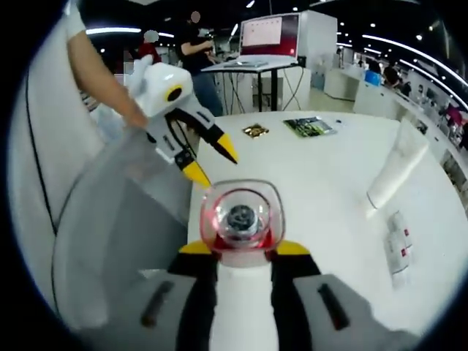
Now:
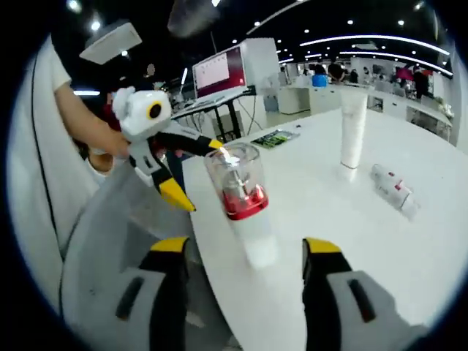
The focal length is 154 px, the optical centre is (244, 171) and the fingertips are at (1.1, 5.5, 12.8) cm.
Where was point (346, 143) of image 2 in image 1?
[383, 177]
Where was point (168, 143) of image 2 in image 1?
[185, 120]
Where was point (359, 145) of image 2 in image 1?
[393, 189]
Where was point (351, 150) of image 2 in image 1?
[383, 187]
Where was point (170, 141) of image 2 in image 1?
[186, 120]
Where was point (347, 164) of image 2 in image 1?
[372, 200]
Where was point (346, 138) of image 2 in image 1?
[386, 172]
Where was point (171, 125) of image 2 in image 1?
[190, 103]
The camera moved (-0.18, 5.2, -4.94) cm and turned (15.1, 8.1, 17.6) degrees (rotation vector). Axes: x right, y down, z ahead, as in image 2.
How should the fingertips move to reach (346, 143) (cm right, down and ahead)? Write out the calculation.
In image 1: (383, 177)
Lens distortion: too large to triangulate
Depth by eye ≈ 25.1 cm
Right of the camera ≈ 20.3 cm
Down from the camera ≈ -5.5 cm
From the fingertips = (right, down, depth) - fingertips = (20.3, -5.5, 25.1) - (1.1, 5.5, 12.8) = (19.2, -11.0, 12.3) cm
Between the fingers? no
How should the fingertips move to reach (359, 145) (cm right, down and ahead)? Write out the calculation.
In image 1: (393, 189)
Lens distortion: too large to triangulate
Depth by eye ≈ 23.2 cm
Right of the camera ≈ 22.2 cm
Down from the camera ≈ -4.9 cm
From the fingertips = (right, down, depth) - fingertips = (22.2, -4.9, 23.2) - (1.1, 5.5, 12.8) = (21.1, -10.4, 10.4) cm
Between the fingers? no
